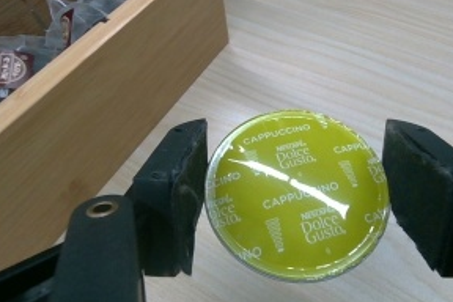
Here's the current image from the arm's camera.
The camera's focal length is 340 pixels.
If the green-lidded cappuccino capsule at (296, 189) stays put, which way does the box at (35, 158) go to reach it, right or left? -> right
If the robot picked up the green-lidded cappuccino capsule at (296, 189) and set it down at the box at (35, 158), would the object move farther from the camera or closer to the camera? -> farther
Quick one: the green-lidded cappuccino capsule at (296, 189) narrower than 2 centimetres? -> Nope
